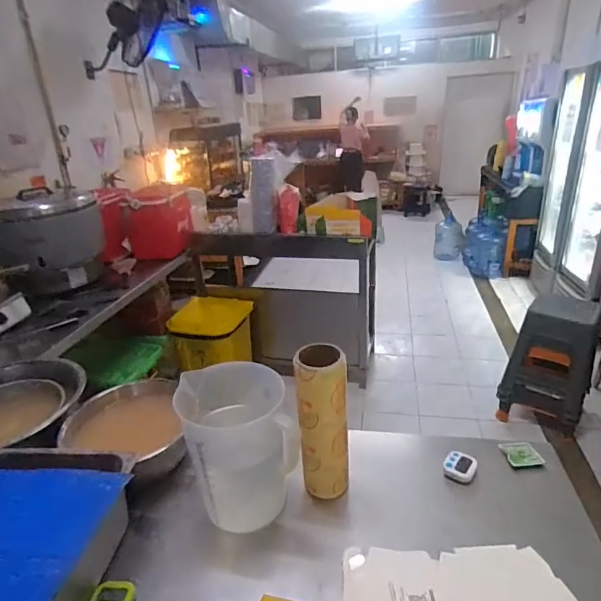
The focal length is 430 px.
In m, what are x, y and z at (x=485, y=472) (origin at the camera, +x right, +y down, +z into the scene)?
(0.380, 0.355, 0.873)

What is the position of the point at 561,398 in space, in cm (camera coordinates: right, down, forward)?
(119.3, 44.6, 193.6)

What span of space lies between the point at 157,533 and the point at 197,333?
1.342 metres

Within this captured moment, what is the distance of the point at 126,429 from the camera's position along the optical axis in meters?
1.024

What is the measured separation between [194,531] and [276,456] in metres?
0.210

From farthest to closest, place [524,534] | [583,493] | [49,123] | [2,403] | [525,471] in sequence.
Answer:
1. [49,123]
2. [583,493]
3. [2,403]
4. [525,471]
5. [524,534]

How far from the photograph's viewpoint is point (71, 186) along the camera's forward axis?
2.363 meters

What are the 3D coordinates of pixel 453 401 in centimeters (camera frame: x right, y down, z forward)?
(80.8, 53.5, 224.5)

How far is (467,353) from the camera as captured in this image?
2.612 metres

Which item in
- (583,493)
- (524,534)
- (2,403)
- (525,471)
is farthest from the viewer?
(583,493)

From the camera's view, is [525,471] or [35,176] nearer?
[525,471]

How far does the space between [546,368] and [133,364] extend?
1.901 meters

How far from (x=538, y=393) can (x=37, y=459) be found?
201.4 cm

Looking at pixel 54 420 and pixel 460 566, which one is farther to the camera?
pixel 54 420

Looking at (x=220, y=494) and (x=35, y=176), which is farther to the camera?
(x=35, y=176)

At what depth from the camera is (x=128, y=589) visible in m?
0.682

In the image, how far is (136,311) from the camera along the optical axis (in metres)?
1.907

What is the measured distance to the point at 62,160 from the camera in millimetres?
2277

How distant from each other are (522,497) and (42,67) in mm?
2639

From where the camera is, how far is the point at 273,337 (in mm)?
2572

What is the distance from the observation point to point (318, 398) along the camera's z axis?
751 mm

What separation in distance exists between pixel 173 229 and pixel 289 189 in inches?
24.54

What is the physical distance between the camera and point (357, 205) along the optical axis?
86.75 inches
